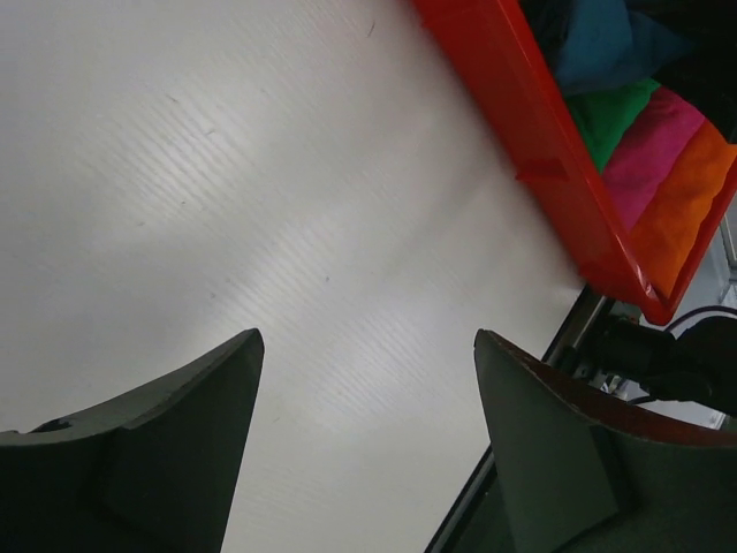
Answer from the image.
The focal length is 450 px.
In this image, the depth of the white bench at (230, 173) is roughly 9.9 inches.
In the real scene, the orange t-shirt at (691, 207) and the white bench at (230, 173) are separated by 17.1 inches, point to point.
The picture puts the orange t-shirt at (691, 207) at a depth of 17.0 inches.
